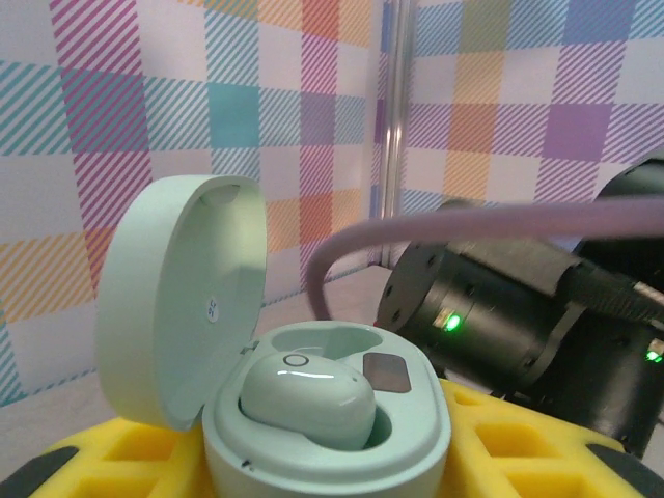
- Does the open mint case at x=311, y=465 lie farther from the camera than the surface at x=588, y=150?
- No
- What's the distance between the surface at x=564, y=181 and the open mint case at x=311, y=465, in inches?
- 30.1 inches
- I want to know how far the surface at x=195, y=420 is from the surface at x=588, y=150. Report lengths in inches.
- 29.9 inches
- please estimate depth for the surface at x=203, y=410
Report lengths in inches.
- 2.6 inches
- Straight-line distance, the surface at x=203, y=410 to the surface at x=467, y=24, in inches?
- 33.3 inches
- How far back from the lens is the surface at x=415, y=34, in inches?
- 31.7 inches
- the surface at x=195, y=420 or the surface at x=467, y=24 nearer to camera
- The surface at x=195, y=420
